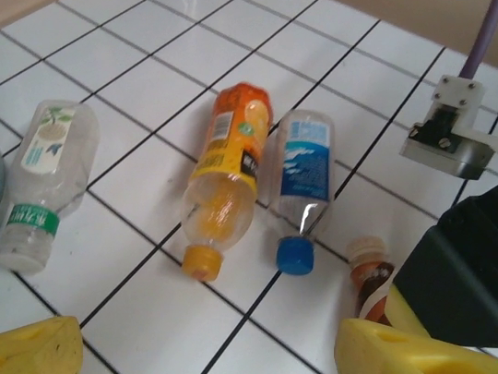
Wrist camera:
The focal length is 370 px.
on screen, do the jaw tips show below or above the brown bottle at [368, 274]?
Below.

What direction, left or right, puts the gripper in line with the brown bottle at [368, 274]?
Right.

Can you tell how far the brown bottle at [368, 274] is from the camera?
Approx. 11.4 inches.

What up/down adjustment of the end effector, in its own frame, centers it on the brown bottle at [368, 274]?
Down: 4.3 inches.

